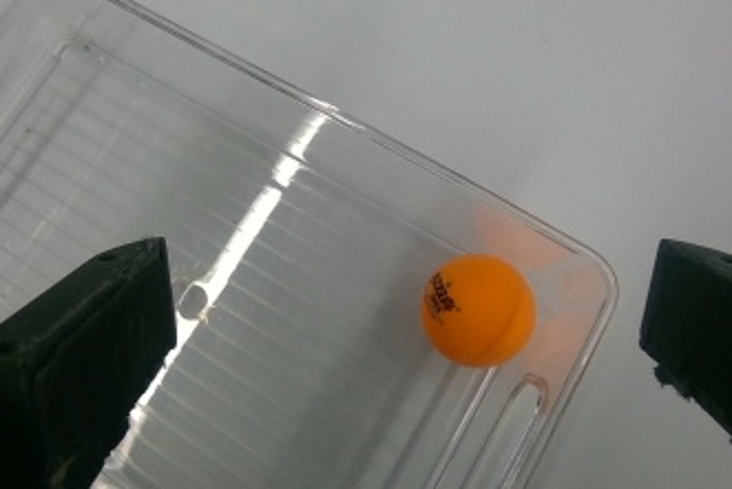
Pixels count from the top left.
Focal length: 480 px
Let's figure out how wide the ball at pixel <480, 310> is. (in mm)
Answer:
39 millimetres
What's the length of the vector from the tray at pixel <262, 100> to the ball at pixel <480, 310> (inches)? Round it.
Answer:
6 inches
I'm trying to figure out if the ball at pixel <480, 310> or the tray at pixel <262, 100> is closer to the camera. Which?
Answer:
the ball
